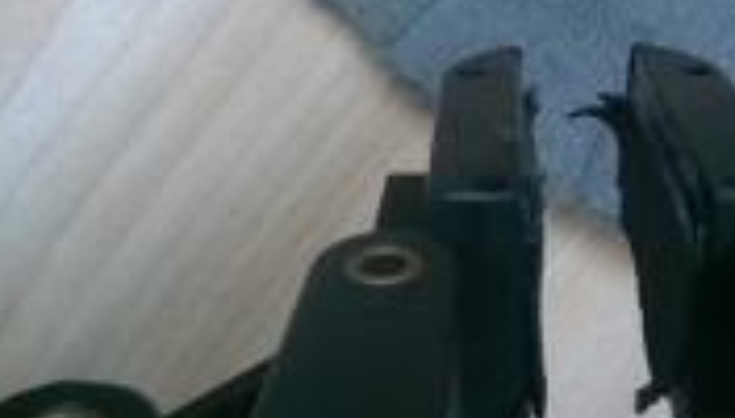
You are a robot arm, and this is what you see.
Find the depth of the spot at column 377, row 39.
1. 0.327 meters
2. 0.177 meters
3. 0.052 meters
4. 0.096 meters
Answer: 2.
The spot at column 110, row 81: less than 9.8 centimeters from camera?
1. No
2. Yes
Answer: 1.
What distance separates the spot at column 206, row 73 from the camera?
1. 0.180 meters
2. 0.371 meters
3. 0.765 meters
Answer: 1.
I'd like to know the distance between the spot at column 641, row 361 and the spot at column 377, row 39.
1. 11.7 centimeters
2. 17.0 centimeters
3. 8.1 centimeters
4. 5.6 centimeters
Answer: 3.
